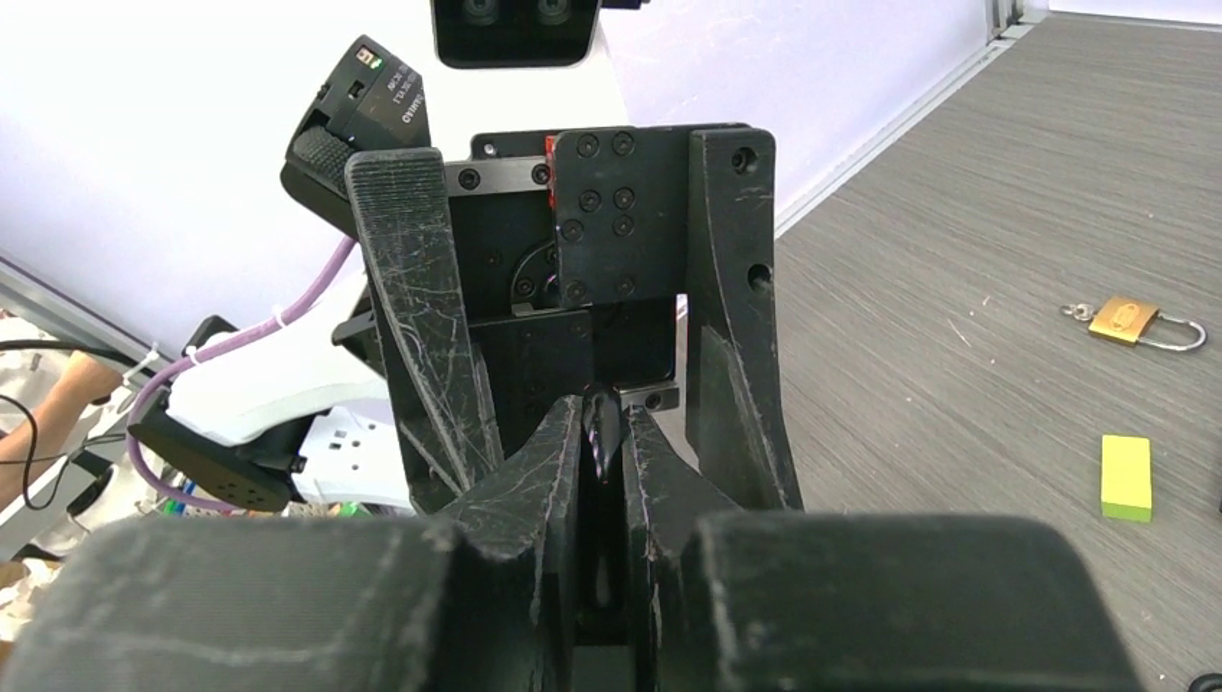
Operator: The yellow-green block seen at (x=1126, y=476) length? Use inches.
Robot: ~2.2 inches.
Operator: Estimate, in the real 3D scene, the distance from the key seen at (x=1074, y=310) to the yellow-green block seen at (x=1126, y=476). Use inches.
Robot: ~6.3 inches.
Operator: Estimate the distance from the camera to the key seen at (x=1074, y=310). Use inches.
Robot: ~19.9 inches.
